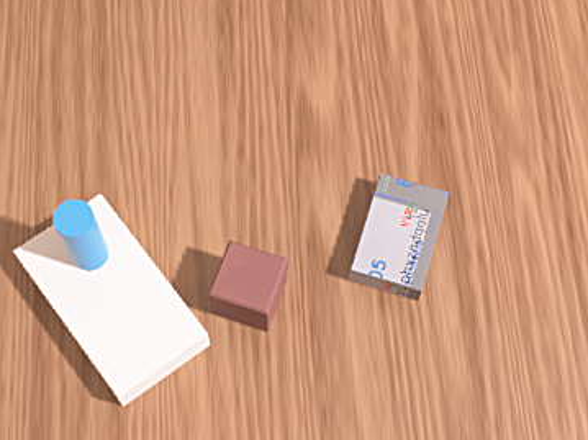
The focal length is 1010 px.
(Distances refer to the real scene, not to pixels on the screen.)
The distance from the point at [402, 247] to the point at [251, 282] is 3.7 in.
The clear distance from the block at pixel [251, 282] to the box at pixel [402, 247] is 1.4 in.
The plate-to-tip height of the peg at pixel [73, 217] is 2.0 in.
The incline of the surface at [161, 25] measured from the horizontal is 0°.
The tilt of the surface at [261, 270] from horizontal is 0°.
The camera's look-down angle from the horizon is 66°.
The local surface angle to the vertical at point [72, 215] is 90°.
